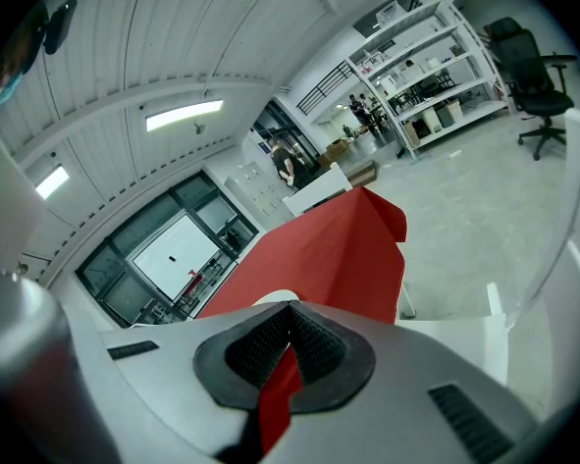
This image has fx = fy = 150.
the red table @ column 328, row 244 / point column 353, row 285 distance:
9 centimeters
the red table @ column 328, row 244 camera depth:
27 centimeters
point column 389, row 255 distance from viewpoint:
32 centimeters
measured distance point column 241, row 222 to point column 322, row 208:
320 centimeters
